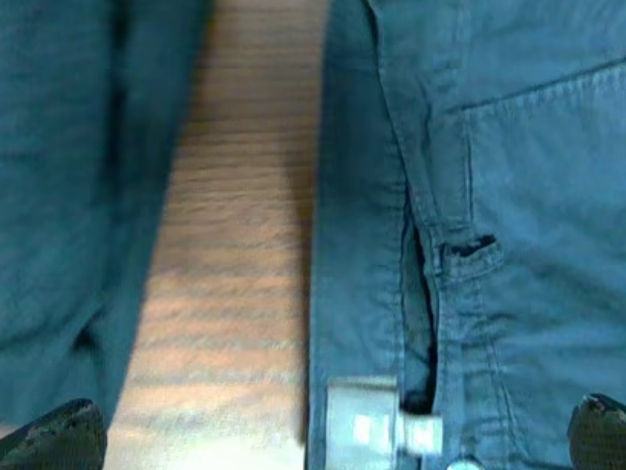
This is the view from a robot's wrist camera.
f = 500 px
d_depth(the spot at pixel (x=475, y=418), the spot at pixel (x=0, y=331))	2.9 cm
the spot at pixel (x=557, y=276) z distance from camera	23.2 cm
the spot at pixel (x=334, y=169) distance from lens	23.5 cm
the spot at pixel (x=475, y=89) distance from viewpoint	23.8 cm
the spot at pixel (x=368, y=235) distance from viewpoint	23.0 cm
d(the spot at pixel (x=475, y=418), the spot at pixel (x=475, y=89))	15.5 cm
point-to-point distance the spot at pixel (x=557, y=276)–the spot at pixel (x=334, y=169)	11.9 cm
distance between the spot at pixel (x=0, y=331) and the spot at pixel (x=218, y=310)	8.2 cm
